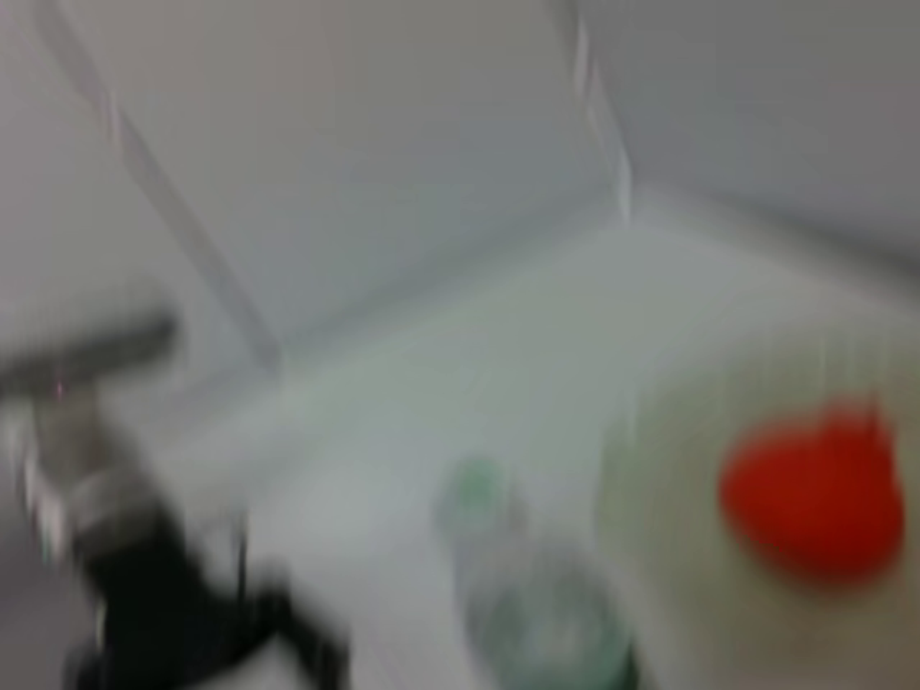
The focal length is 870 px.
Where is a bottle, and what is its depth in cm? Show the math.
Pixel: (528, 595)
Edge pixels: (457, 599), (589, 564)
Size in the image = sqrt((589 - 457)**2 + (599 - 564)**2) = 137 px
Real size ~ 8.4 cm
Depth = focal length * real size / size in the image = 870 * 8.4 / 137 = 53.3 cm
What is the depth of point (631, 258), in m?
0.87
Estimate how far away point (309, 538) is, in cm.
65.2
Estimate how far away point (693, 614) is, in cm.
45.4
